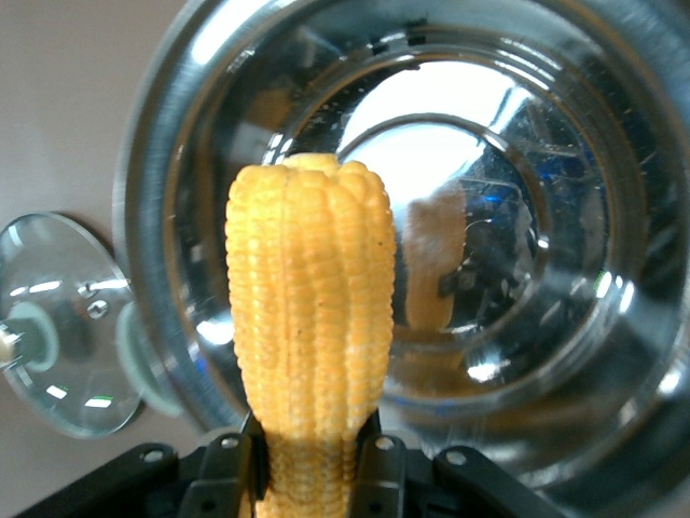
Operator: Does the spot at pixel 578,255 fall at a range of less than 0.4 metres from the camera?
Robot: Yes
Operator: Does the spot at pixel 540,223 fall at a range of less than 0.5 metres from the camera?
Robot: Yes
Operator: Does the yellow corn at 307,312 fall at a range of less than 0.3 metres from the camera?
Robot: Yes
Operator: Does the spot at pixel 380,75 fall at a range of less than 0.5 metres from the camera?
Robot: Yes
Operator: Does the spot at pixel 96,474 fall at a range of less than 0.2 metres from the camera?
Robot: Yes
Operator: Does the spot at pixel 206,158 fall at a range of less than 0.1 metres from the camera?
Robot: No
